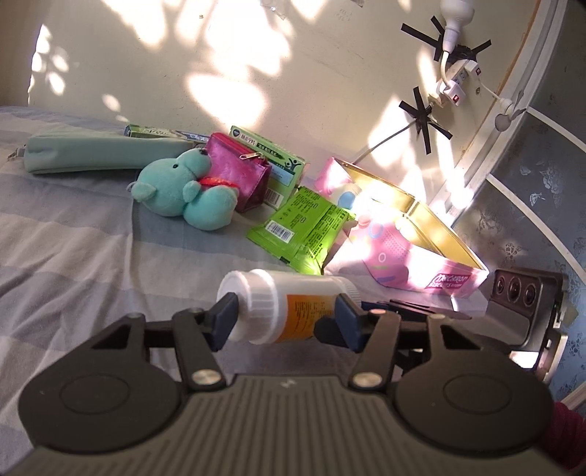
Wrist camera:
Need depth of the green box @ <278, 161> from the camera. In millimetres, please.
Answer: Roughly 367 mm from the viewpoint.
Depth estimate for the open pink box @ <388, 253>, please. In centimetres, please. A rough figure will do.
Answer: About 35 cm from the camera.
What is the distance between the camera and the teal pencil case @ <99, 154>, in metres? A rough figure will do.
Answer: Estimated at 0.23 m.
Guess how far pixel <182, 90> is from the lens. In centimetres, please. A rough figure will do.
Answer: Maybe 41 cm.
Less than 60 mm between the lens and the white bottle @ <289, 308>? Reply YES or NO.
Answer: NO
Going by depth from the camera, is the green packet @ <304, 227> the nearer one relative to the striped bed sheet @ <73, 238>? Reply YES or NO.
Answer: NO
